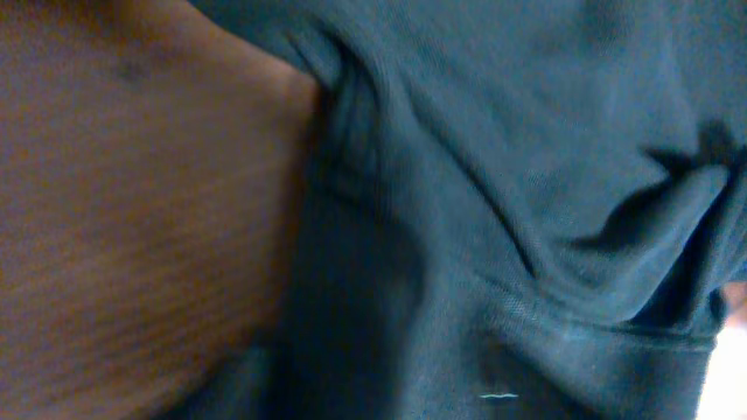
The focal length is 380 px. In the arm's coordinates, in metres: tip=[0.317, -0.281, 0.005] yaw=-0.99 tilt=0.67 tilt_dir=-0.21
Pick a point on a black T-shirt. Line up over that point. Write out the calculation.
Black T-shirt: at (522, 243)
Going straight down, the gripper lands at: (346, 328)
Gap right in the picture ~ 0.078 m
Gap up in the picture ~ 0.022 m
Picture right, in the arm's axes = (cos(yaw), sin(yaw)) = (cos(-0.99), sin(-0.99)) = (0.549, -0.836)
Picture up, in the arm's axes = (-sin(yaw), cos(yaw)) = (0.836, 0.549)
Move = gap right * picture right + gap up * picture up = 0.078 * (0.549, -0.836) + 0.022 * (0.836, 0.549) = (0.061, -0.053) m
New position = tip + move = (0.317, -0.281) + (0.061, -0.053) = (0.378, -0.334) m
Distance to move = sqrt(0.061**2 + (-0.053)**2) = 0.081 m
Lined up before the move (within 0.02 m)? 0.081 >= 0.02, so no
